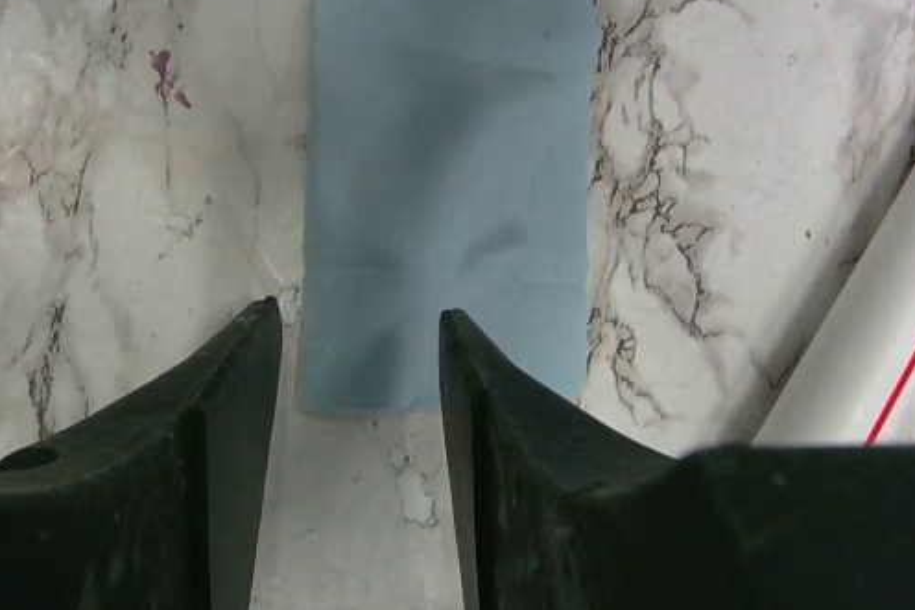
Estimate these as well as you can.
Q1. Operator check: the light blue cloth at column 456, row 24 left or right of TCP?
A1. Right

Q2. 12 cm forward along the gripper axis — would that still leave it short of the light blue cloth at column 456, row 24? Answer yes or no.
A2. No

